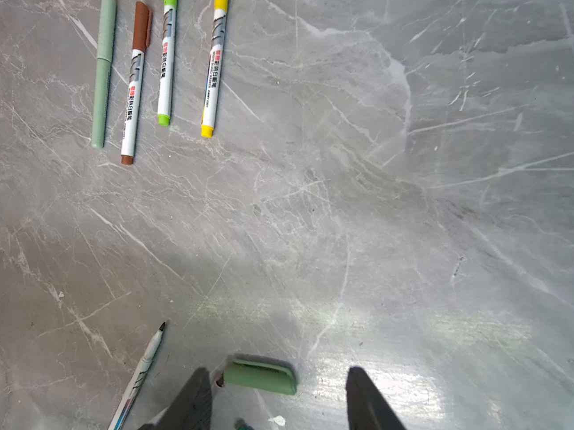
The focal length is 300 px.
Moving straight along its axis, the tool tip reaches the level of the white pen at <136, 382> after 4.4 inches.
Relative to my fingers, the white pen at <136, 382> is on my left.
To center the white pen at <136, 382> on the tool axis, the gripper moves 5.1 inches left and 6.2 inches down.
